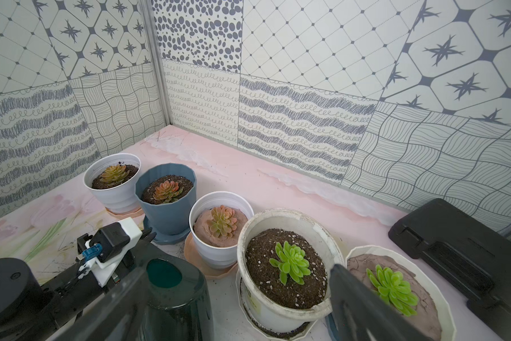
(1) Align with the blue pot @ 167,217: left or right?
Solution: Left
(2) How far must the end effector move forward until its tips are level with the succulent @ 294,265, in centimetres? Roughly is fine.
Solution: Roughly 14 centimetres
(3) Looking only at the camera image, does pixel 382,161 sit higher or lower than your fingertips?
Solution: Higher
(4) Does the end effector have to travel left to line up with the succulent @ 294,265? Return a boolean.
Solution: False
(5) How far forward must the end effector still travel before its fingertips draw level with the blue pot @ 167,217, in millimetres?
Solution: Roughly 262 millimetres
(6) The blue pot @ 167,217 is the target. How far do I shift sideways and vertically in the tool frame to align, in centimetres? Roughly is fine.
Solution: 15 centimetres to the left, 19 centimetres down
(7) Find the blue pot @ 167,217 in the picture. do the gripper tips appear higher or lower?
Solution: Lower
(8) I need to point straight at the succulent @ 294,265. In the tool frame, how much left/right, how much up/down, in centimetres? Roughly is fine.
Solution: 9 centimetres to the right, 18 centimetres down
